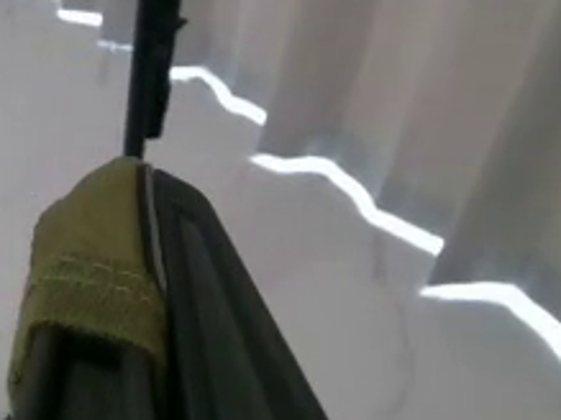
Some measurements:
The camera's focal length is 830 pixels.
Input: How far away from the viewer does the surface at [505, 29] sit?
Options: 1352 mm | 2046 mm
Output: 1352 mm
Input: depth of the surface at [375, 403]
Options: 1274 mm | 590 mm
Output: 1274 mm
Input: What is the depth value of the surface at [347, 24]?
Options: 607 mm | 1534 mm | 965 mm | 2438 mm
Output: 1534 mm
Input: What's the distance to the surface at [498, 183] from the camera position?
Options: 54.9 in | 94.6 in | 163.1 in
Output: 54.9 in
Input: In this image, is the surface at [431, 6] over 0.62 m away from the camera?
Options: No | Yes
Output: Yes
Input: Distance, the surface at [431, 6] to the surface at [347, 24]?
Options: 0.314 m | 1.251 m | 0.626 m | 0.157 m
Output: 0.157 m
